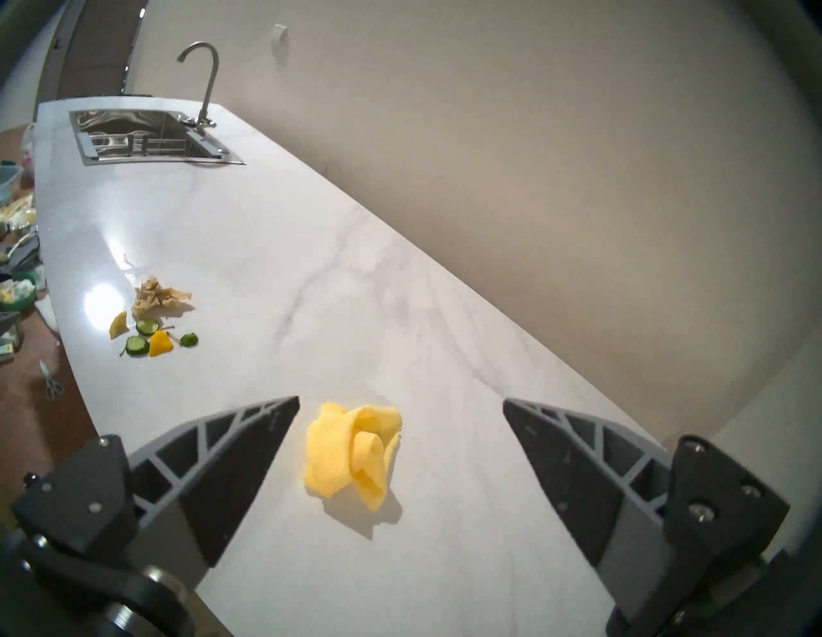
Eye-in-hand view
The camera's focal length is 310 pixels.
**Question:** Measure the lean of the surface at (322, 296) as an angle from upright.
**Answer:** about 90°

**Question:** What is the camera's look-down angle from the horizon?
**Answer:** about 32°

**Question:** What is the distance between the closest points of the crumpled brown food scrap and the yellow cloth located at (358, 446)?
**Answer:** about 247 mm

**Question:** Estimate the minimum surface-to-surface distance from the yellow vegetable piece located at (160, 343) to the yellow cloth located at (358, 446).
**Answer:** about 197 mm

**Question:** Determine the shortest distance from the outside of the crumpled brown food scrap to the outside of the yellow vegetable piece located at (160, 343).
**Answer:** about 44 mm

